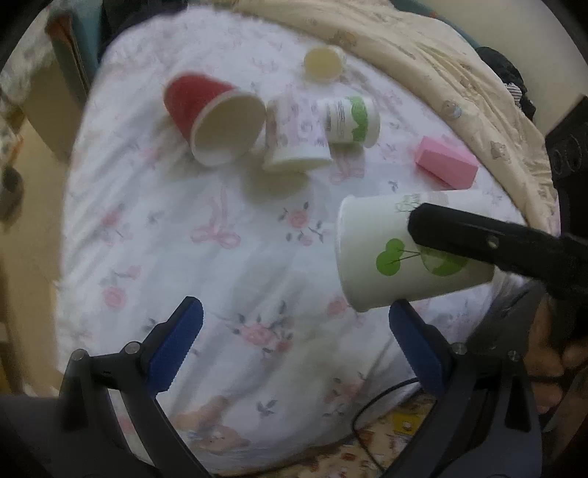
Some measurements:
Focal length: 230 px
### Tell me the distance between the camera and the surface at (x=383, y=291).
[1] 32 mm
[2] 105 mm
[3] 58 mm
[2]

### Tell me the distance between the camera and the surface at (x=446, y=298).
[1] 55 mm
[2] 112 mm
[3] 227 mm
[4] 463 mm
[3]

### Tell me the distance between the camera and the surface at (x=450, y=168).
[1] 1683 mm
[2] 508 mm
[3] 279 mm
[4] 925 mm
[3]

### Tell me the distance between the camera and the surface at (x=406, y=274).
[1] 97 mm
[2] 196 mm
[1]

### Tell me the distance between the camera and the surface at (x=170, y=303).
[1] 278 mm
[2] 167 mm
[2]

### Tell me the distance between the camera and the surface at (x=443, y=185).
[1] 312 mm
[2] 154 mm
[1]

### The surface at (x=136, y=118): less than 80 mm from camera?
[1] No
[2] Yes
[1]

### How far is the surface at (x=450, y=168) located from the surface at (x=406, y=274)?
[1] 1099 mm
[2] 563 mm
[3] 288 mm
[3]

